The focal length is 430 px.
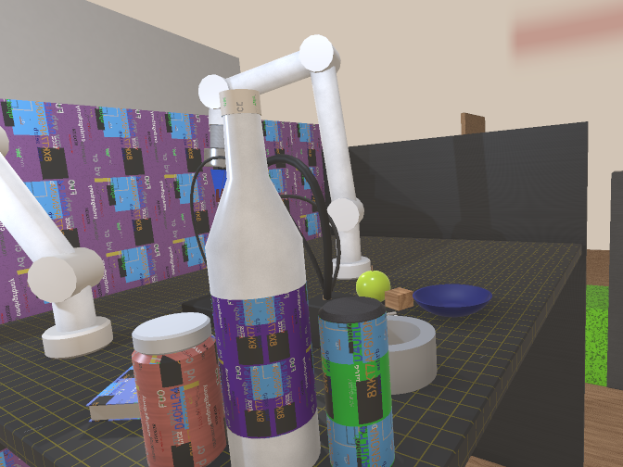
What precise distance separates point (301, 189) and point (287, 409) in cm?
120.0

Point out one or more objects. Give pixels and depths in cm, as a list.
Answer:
- jar (179,390): 34.6 cm
- can (357,382): 31.0 cm
- block (399,298): 69.8 cm
- bottle (260,305): 31.5 cm

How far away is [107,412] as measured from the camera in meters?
0.460

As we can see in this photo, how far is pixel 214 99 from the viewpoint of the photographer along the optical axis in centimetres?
96.3

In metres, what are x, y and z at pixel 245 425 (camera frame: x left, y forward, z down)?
(0.050, 0.332, 0.147)

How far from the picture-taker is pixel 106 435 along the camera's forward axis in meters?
0.433

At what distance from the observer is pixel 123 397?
18.35 inches

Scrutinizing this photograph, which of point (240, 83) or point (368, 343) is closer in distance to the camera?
point (368, 343)

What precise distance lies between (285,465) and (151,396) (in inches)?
4.63

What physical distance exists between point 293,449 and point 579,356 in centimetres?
111.3

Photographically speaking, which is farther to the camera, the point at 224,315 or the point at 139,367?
the point at 139,367

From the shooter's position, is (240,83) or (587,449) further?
(587,449)

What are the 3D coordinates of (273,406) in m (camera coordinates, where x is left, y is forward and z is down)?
(0.028, 0.326, 0.130)

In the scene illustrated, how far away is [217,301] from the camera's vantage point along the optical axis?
0.327m

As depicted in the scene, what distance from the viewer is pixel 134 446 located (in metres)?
0.410

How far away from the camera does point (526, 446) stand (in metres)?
1.263

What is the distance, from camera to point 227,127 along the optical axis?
1.061 feet

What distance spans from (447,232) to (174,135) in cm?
83.4
